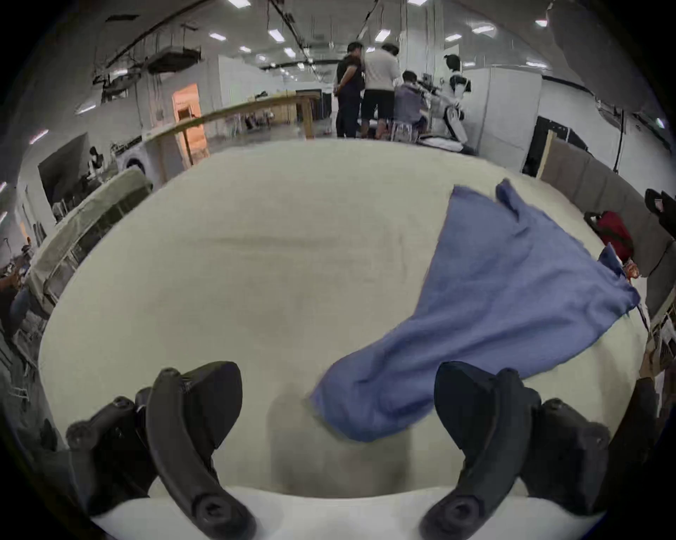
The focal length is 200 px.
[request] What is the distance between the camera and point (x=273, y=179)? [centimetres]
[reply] Roughly 39.6cm from the viewpoint.
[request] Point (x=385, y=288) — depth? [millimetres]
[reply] I'd estimate 180mm.
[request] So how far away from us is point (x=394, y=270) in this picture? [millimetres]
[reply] About 196mm from the camera.
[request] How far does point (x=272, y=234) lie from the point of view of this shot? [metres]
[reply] It's roughly 0.244m from the lens.
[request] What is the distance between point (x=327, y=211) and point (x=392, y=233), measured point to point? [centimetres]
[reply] Somewhere around 10.1cm.
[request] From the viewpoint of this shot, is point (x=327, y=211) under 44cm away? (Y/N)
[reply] Y
